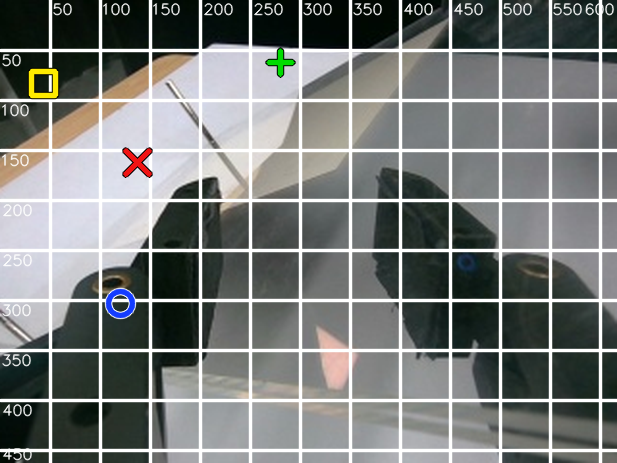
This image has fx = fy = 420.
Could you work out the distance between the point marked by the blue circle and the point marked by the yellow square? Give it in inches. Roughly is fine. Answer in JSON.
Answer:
{"value_in": 99}
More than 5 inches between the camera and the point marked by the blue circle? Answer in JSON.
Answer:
{"value": false}
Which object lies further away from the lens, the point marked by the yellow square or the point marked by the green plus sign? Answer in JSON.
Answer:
{"value": "point marked by the yellow square"}
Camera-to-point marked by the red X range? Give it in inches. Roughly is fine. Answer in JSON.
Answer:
{"value_in": 15}
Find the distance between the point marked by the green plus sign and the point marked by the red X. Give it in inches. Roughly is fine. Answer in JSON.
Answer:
{"value_in": 10}
